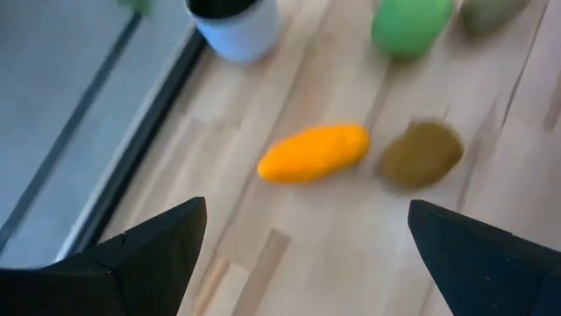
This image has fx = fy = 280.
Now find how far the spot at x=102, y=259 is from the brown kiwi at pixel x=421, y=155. roughly 10.0 in
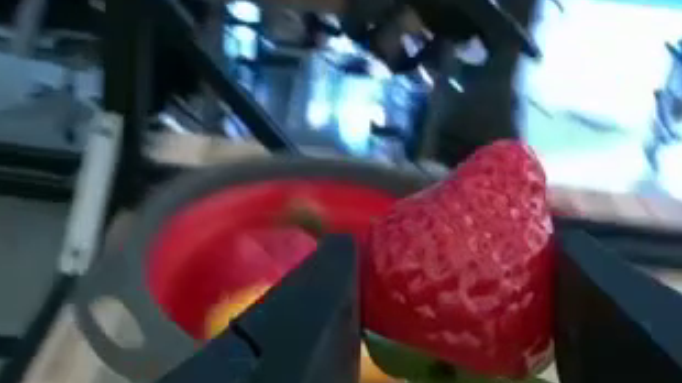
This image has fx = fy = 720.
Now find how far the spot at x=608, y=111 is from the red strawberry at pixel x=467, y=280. roughly 146.1 in
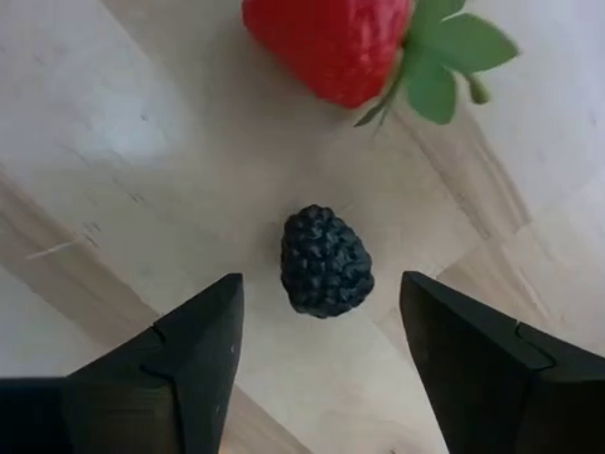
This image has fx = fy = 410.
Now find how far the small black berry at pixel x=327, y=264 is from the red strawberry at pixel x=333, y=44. roughly 1.9 in
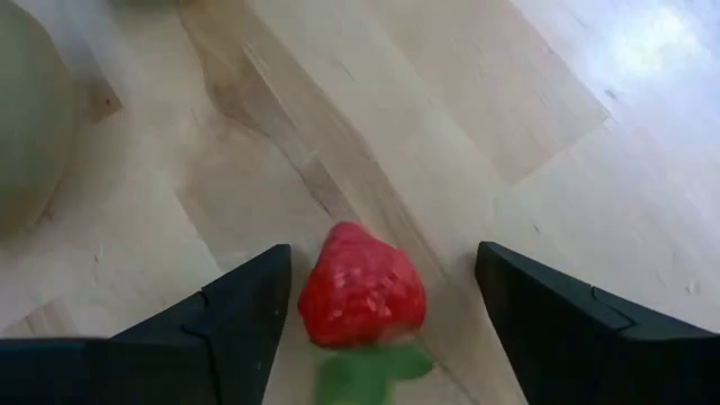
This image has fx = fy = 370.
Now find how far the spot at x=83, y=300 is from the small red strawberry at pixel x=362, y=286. roughly 3.4 in
